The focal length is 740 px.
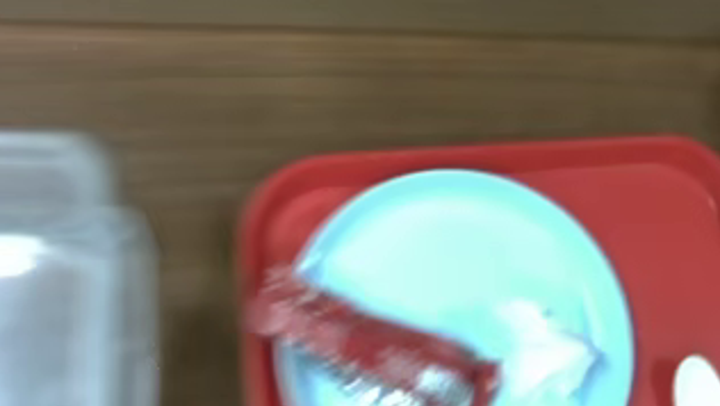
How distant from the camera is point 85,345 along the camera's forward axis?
0.380 m

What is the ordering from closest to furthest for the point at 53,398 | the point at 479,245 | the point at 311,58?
the point at 53,398, the point at 479,245, the point at 311,58

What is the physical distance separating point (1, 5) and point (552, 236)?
0.325 m

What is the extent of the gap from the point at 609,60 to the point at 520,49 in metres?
0.060

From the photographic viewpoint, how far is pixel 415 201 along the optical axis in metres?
0.411

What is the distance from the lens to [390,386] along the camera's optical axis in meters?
0.370

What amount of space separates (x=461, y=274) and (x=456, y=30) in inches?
6.18

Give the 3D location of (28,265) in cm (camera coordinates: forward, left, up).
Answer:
(39.1, 16.6, -3.2)

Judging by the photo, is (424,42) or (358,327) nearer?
(358,327)

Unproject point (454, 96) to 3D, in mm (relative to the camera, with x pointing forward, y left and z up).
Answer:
(450, -58, 64)

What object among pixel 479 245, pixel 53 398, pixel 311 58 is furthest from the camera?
pixel 311 58

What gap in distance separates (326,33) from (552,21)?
0.140 metres

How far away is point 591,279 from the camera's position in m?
0.396

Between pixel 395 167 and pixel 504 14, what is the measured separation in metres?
0.120

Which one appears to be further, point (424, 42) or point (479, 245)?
point (424, 42)

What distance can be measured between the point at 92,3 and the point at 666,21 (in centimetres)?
34.2

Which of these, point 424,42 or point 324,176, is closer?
point 324,176

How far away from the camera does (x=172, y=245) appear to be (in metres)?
0.404

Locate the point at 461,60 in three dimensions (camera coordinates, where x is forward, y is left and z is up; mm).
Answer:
(459, -64, 88)

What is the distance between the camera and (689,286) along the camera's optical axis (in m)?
0.418

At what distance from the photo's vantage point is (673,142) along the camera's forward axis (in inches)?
17.16

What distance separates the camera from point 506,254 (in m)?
0.409

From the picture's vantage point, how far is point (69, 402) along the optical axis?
0.370m
